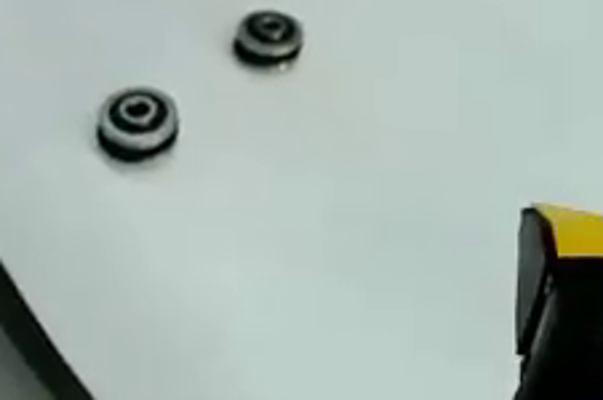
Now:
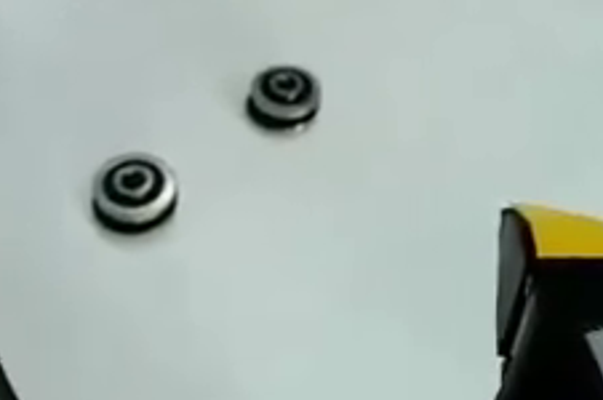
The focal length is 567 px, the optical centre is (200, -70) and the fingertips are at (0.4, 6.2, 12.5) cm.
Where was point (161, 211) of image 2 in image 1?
[164, 139]
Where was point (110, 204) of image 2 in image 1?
[116, 131]
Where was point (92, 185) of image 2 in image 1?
[97, 114]
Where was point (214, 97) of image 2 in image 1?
[203, 40]
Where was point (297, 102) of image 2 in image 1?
[281, 41]
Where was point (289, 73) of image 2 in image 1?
[273, 16]
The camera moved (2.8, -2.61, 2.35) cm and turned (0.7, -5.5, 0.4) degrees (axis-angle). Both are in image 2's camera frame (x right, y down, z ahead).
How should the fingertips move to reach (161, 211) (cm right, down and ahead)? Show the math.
Match in image 1: (164, 139)
Lens distortion: too large to triangulate
Estimated depth: about 24.5 cm
Right of the camera: about -1.8 cm
Down from the camera: about 13.4 cm
From the fingertips = (right, down, depth) - fingertips = (-1.8, 13.4, 24.5) - (0.4, 6.2, 12.5) = (-2.2, 7.2, 12.0) cm
Would the fingertips close on that exact spot? no
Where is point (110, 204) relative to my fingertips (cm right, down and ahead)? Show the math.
Match in image 1: (116, 131)
Lens distortion: too large to triangulate
Estimated depth: about 24.4 cm
Right of the camera: about -4.2 cm
Down from the camera: about 13.0 cm
From the fingertips = (right, down, depth) - fingertips = (-4.2, 13.0, 24.4) - (0.4, 6.2, 12.5) = (-4.6, 6.8, 11.9) cm
Would the fingertips close on that exact spot? no
